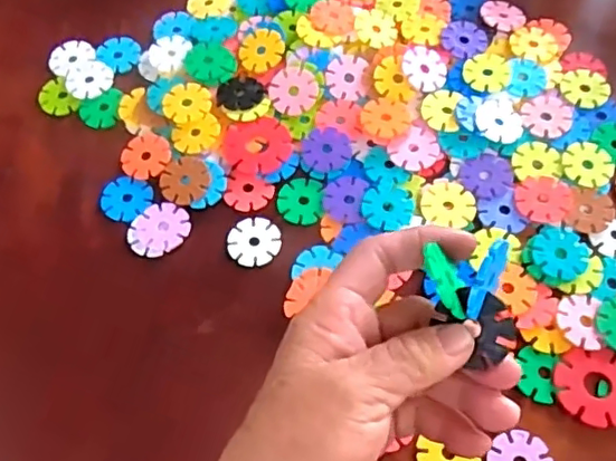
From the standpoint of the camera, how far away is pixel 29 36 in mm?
469

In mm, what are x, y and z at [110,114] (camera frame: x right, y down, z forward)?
(-133, -78, 433)

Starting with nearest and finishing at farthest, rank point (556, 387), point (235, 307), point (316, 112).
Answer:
point (556, 387)
point (235, 307)
point (316, 112)

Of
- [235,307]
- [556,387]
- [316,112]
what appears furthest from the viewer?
[316,112]

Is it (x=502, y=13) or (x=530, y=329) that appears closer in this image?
(x=530, y=329)

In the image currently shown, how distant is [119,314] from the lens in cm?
37.7

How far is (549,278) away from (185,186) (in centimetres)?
22.1

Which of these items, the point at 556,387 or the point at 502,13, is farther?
the point at 502,13

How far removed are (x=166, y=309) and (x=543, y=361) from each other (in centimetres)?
21.4

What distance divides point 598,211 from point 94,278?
30.2cm

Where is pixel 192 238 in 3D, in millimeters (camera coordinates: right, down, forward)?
(-70, 5, 390)

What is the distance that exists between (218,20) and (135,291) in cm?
20.8

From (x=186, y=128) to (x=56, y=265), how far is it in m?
0.12

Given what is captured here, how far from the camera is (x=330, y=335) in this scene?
0.24 metres

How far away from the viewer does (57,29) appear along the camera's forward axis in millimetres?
467

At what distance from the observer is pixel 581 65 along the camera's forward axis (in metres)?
0.44

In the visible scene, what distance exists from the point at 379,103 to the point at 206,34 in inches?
5.27

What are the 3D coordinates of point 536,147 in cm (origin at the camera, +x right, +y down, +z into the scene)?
(14.2, -5.1, 40.7)

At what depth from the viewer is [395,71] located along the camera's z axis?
0.43 m

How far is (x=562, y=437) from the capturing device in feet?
1.09

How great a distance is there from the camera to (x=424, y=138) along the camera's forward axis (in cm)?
41.1

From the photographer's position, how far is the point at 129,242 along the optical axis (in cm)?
38.9
